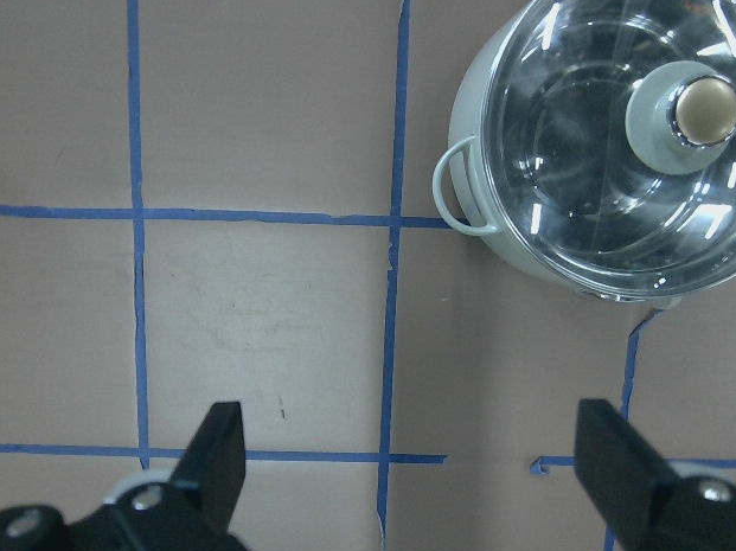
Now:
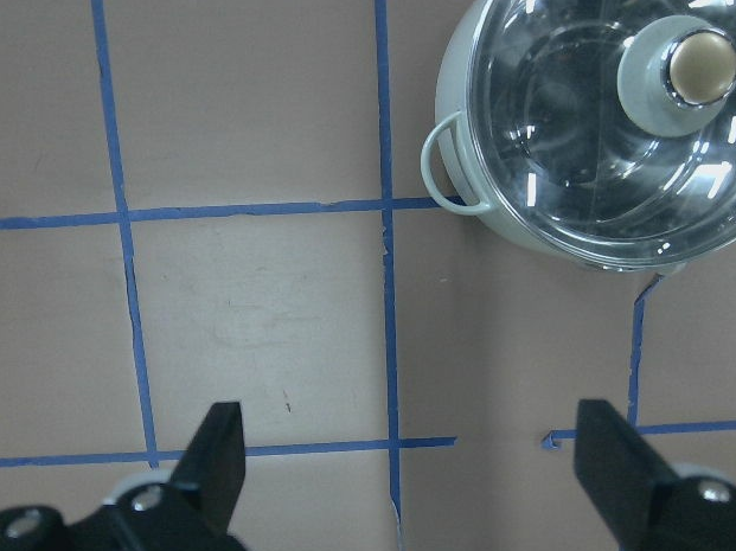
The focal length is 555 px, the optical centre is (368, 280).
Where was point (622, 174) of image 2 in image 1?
[625, 209]
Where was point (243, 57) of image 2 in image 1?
[268, 70]
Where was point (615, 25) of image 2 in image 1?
[626, 67]
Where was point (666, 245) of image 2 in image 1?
[663, 280]
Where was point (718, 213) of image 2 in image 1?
[714, 253]
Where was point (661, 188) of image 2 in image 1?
[662, 225]
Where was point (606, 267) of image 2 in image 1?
[604, 295]
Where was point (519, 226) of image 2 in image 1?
[523, 250]
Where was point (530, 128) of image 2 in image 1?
[538, 160]
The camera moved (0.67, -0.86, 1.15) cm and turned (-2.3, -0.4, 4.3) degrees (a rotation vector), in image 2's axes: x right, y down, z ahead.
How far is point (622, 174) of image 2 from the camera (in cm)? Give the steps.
In image 1: (625, 209)
Lens distortion: small
Without the rotation = (625, 209) rotated by (2.3, 0.4, -4.3) degrees = (624, 167)
Parallax in y = 167 − 174 = -7 px, too small to triangulate
Depth ≈ 45.3 cm
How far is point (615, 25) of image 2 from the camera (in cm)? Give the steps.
In image 1: (626, 67)
Lens distortion: small
Without the rotation = (626, 67) rotated by (2.3, 0.4, -4.3) degrees = (617, 21)
Parallax in y = 21 − 25 = -4 px, too small to triangulate
Depth ≈ 41.9 cm
